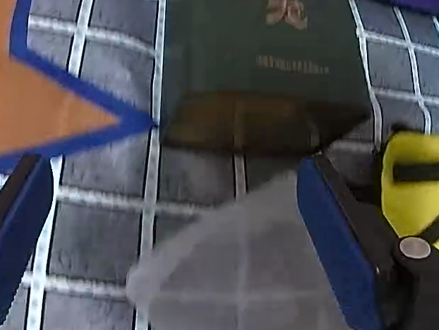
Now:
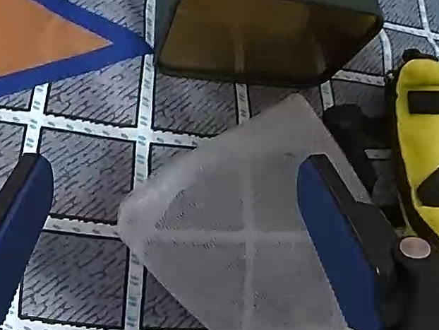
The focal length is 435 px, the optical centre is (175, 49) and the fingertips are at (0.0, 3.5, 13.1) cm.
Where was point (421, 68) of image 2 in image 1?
[407, 142]
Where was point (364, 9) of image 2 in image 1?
[355, 103]
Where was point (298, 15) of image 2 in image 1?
[295, 102]
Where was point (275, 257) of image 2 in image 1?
[265, 315]
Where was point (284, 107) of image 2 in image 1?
[278, 181]
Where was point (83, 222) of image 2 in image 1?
[95, 283]
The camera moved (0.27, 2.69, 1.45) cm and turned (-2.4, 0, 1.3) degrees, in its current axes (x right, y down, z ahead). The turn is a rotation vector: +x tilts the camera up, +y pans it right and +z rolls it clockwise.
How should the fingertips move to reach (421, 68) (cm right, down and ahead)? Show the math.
In image 1: (407, 142)
Lens distortion: too large to triangulate
Depth by eye ≈ 18.2 cm
Right of the camera ≈ 11.7 cm
Down from the camera ≈ 0.9 cm
From the fingertips = (right, down, depth) − fingertips = (11.7, 0.9, 18.2) − (0.0, 3.5, 13.1) = (11.7, -2.6, 5.1) cm
Is that point where the fingertips would close? no
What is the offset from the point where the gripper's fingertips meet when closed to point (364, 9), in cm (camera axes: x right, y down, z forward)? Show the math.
In image 1: (355, 103)
Lens distortion: too large to triangulate
Depth by eye ≈ 14.4 cm
Right of the camera ≈ 6.7 cm
Down from the camera ≈ -1.4 cm
From the fingertips = (right, down, depth) − fingertips = (6.7, -1.4, 14.4) − (0.0, 3.5, 13.1) = (6.7, -4.9, 1.3) cm
Is that point where the fingertips would close? no
